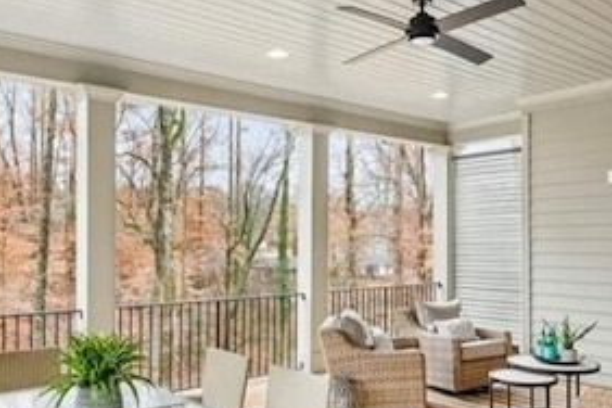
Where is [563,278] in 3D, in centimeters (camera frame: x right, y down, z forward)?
(268, 79, 620)

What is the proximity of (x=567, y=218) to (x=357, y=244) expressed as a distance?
365 cm

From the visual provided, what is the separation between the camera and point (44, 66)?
15.5 feet

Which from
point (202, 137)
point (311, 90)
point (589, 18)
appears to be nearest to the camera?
point (589, 18)

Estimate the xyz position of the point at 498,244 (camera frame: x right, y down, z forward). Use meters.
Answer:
(2.32, 0.50, 7.21)

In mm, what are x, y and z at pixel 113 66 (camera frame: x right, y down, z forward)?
(-1589, -1126, 5069)

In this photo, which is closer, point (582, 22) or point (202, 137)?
point (582, 22)

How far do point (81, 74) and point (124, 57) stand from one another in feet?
1.27

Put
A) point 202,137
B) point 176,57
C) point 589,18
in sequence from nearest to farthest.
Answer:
point 589,18, point 176,57, point 202,137

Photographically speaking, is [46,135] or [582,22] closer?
[582,22]

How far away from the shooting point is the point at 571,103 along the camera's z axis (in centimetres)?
622

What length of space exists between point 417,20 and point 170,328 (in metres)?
4.99

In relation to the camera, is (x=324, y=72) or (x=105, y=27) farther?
(x=324, y=72)

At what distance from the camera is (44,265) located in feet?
22.5

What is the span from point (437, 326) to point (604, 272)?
5.65 ft

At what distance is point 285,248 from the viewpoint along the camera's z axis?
28.5 feet

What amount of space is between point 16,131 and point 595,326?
6448mm

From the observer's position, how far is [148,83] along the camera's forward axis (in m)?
5.27

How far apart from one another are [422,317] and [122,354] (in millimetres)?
4252

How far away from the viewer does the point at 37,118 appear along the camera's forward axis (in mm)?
6993

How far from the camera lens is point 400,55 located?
197 inches

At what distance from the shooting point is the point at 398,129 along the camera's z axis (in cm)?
727

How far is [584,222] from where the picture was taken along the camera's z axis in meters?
6.05
